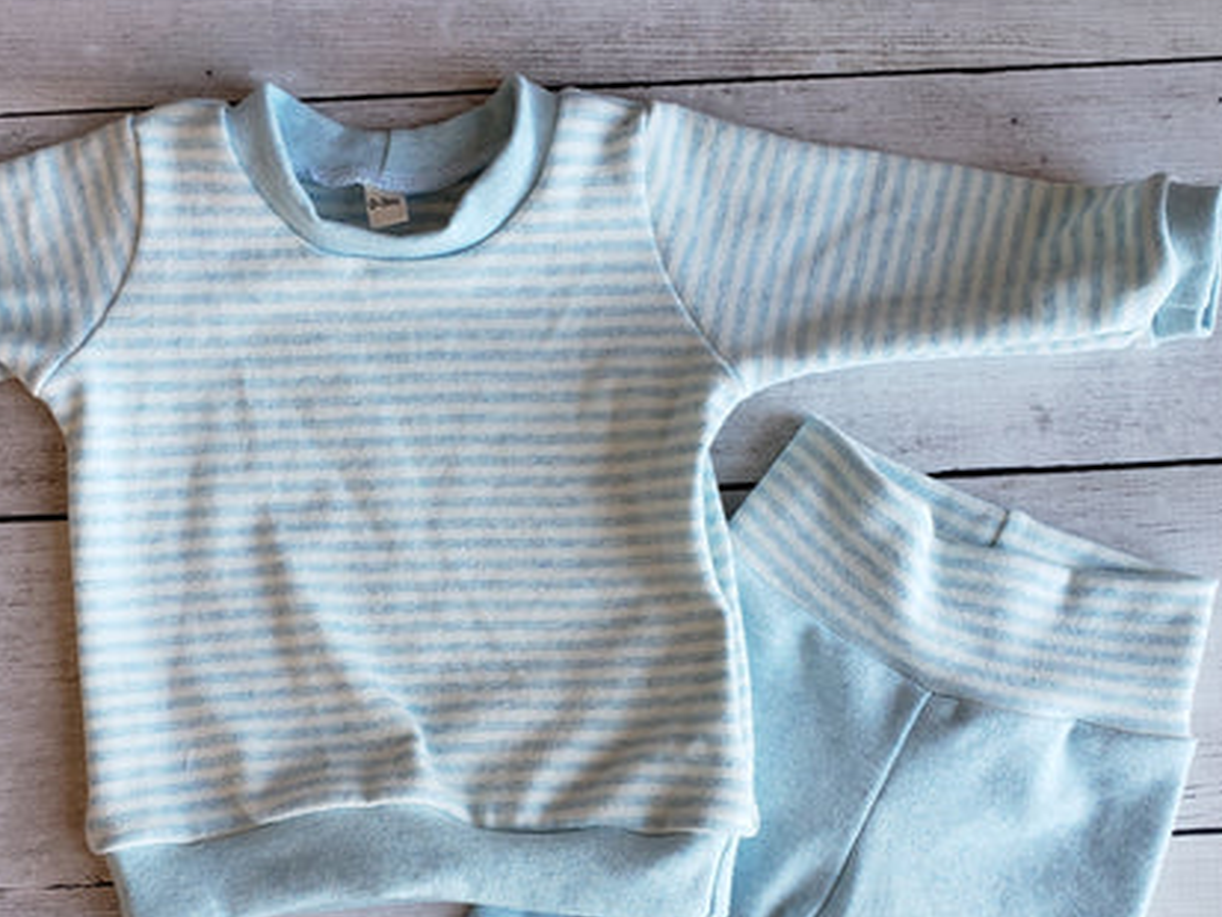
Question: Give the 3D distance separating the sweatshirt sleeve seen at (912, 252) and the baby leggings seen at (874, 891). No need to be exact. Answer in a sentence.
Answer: A straight line from the sweatshirt sleeve seen at (912, 252) to the baby leggings seen at (874, 891) would be 212 mm long.

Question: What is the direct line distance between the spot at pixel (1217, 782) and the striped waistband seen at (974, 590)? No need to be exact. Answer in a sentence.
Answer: The estimated distance from the striped waistband seen at (974, 590) to the spot at pixel (1217, 782) is 117 mm.

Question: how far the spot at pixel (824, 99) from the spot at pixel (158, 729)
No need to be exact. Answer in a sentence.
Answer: A straight line from the spot at pixel (824, 99) to the spot at pixel (158, 729) would be 312 mm long.

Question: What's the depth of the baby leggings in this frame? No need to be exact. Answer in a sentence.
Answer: The camera is separated from the baby leggings by 850 mm.

